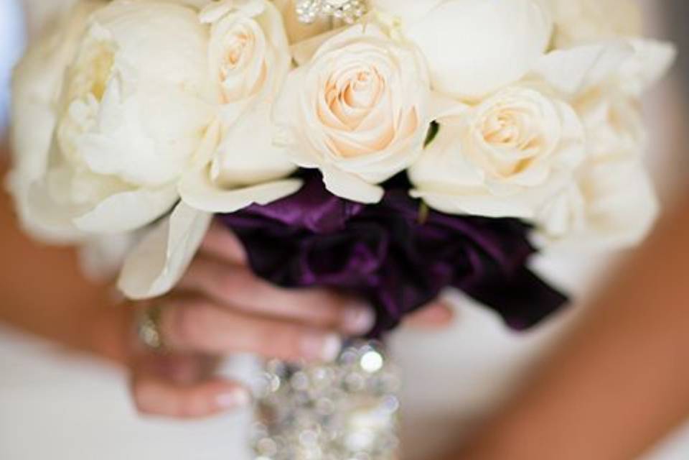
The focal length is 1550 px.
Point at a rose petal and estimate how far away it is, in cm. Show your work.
Location: (163, 254)
Endpoints: (127, 296), (201, 212)
Span in the image = √((201 - 127)² + (296 - 212)²) = 112 px
Real span ≈ 4.7 cm
Depth = focal length · real span / span in the image = 1550 · 4.7 / 112 = 65.0 cm
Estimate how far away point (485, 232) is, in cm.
68.3
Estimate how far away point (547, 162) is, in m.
0.618
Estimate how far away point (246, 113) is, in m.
0.606
